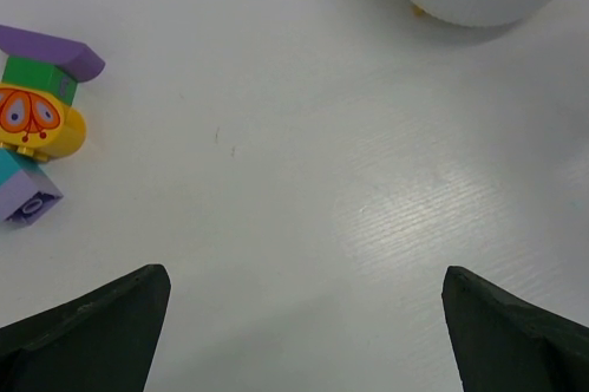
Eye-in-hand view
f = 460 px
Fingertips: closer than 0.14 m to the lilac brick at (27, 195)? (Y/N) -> N
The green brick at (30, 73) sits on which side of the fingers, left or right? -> left
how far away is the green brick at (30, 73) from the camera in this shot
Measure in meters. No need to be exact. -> 0.30
